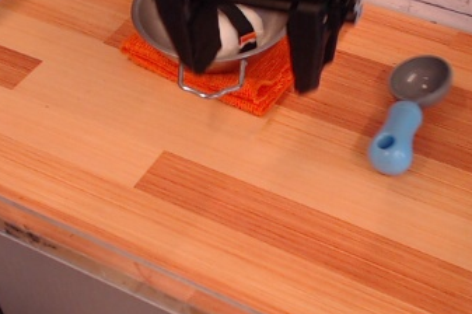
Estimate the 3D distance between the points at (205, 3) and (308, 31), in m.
0.063
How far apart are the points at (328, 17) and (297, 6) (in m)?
0.014
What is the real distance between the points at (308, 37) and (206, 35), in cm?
6.5
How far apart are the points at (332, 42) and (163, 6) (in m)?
0.077
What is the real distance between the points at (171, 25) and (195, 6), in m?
0.014
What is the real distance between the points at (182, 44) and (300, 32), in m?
0.062
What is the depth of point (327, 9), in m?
0.347
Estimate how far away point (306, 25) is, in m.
0.349
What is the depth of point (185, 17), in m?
0.374
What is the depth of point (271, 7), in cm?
36.2
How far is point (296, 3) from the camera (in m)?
0.350
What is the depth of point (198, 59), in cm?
39.5
